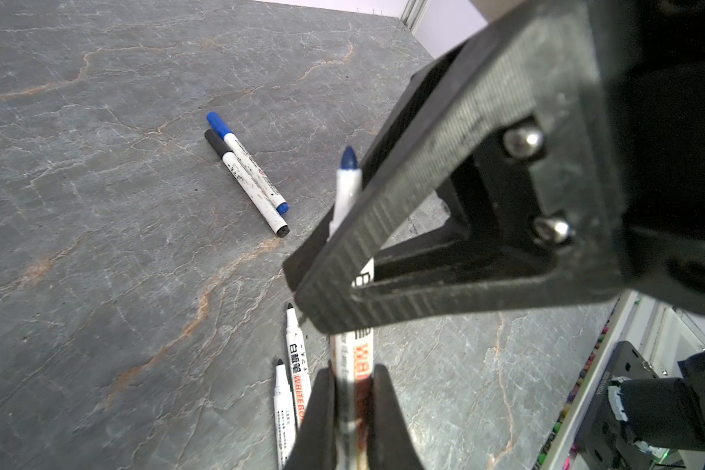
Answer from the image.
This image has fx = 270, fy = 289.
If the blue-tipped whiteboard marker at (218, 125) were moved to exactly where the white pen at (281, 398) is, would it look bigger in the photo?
yes
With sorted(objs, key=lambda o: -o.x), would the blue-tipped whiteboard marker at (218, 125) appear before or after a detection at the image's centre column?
after
